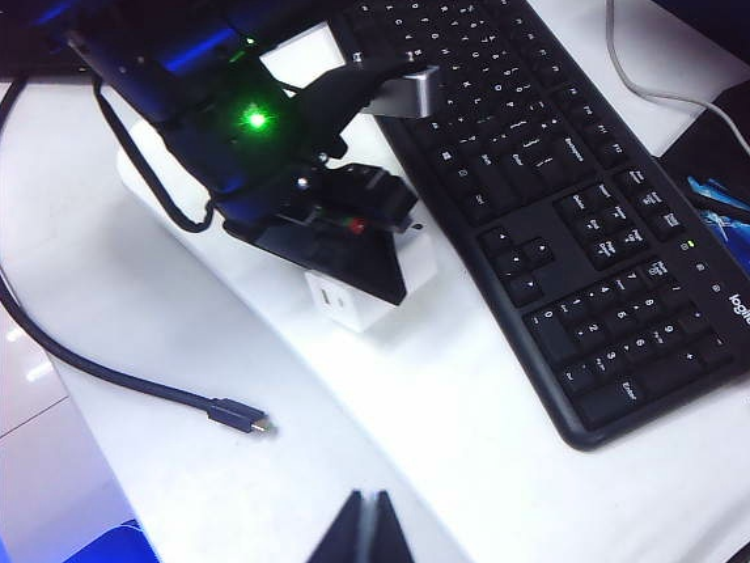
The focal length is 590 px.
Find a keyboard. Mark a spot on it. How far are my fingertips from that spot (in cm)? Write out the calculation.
Where the fingertips would meet: pixel (368, 499), depth ≈ 9.6 cm
Keyboard: pixel (627, 312), depth ≈ 36.0 cm
Ahead = object depth - fingertip depth = 36.0 - 9.6 = 26.4 cm
Right of the fingertips ≈ 13.2 cm
Down from the fingertips ≈ -1.0 cm
Distance = √(ahead² + right² + down²) = √(26.4² + 13.2² + (-1.0)²) = 29.5 cm
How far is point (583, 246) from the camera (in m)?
0.381
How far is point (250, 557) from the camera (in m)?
0.336
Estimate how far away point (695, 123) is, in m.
0.462
